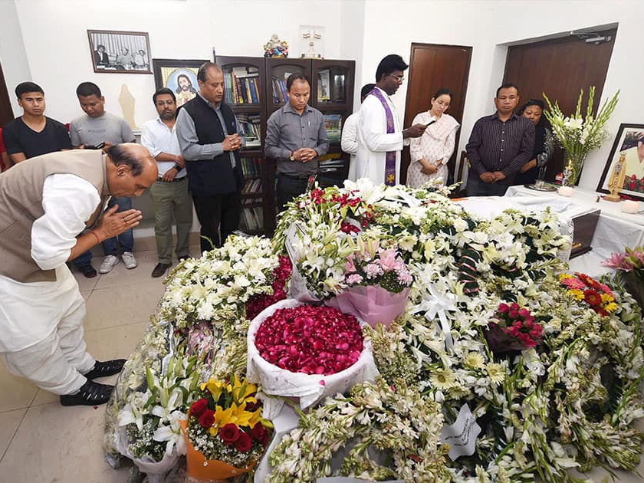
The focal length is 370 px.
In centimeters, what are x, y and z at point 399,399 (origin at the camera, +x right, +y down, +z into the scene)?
(24, 48, 113)

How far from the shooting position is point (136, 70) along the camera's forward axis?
3.28 metres

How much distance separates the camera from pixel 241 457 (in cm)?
109

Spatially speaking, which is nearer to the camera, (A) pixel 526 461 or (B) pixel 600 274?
(A) pixel 526 461

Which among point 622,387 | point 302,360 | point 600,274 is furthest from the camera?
point 600,274

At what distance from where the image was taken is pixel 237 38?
3.57 meters

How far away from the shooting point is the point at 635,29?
2.74m

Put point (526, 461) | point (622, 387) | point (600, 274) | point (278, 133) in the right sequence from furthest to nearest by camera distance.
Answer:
point (278, 133) → point (600, 274) → point (622, 387) → point (526, 461)

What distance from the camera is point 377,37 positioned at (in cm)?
361

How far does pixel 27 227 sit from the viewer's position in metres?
1.45

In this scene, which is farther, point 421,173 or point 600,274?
point 421,173

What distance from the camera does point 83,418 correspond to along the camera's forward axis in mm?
1771

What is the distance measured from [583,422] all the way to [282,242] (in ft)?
4.72

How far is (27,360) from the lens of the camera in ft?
5.18

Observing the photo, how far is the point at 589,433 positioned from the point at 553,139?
2.58 metres

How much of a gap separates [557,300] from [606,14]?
269cm

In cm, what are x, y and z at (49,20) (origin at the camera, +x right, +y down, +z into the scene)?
(-222, -180, 294)

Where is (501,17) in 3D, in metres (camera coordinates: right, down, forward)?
(1.80, -2.26, 3.78)

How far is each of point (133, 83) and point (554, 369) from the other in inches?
147

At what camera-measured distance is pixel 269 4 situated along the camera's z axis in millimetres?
3561

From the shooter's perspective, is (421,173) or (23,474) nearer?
(23,474)

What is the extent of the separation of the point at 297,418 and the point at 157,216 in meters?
2.69

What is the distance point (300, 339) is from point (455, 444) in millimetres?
744
